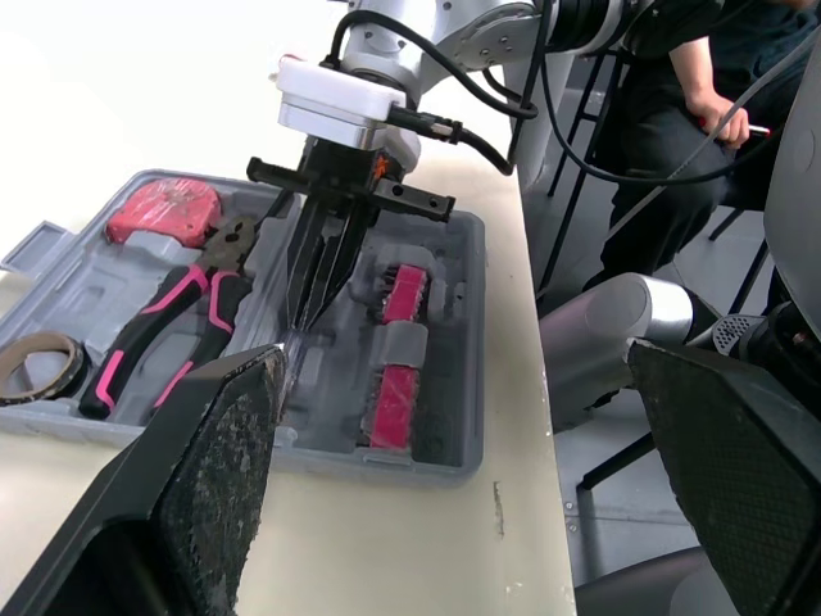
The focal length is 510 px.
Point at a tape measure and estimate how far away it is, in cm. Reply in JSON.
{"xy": [160, 211], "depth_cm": 31.6}
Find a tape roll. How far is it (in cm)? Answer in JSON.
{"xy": [32, 362], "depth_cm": 23.5}
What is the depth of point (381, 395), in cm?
24.0
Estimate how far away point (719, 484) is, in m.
0.07
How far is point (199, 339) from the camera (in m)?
0.26
